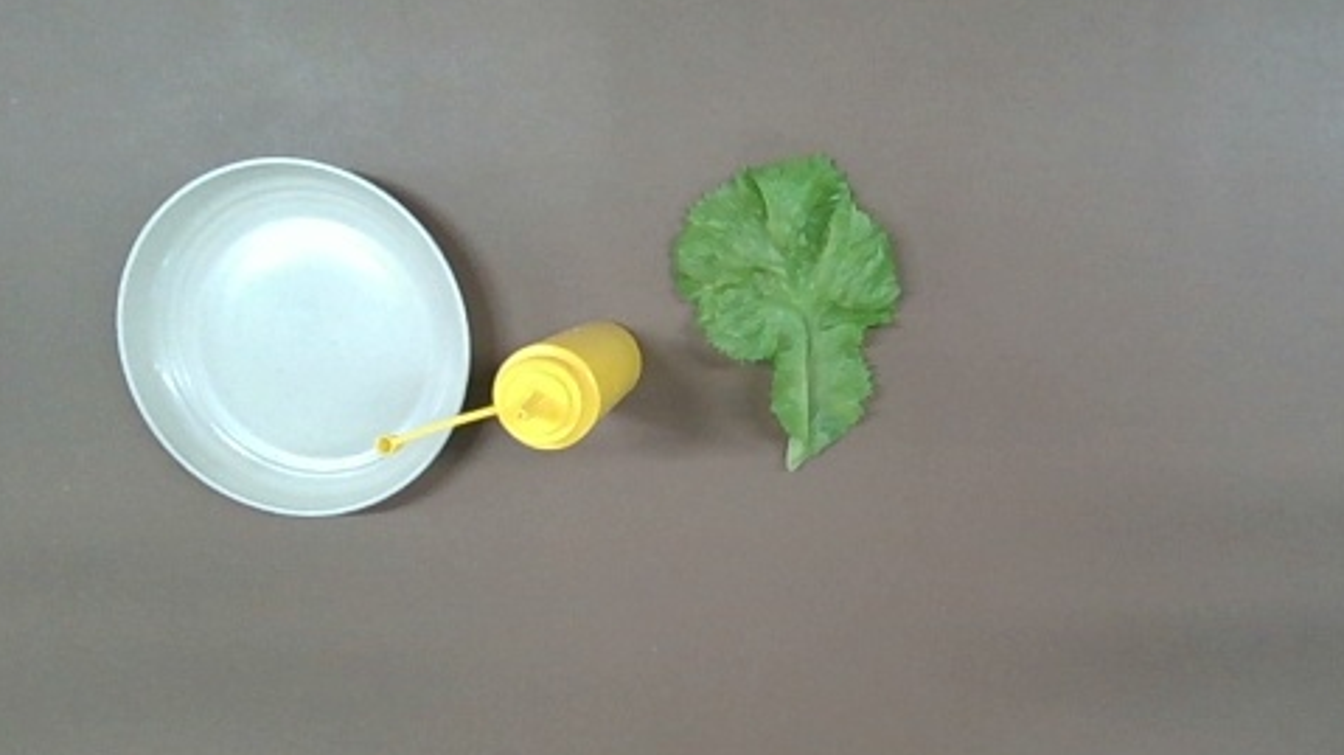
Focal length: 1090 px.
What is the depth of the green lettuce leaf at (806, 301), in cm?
60.3
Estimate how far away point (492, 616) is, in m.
0.656
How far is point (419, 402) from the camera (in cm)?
62.4
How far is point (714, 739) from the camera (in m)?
0.668
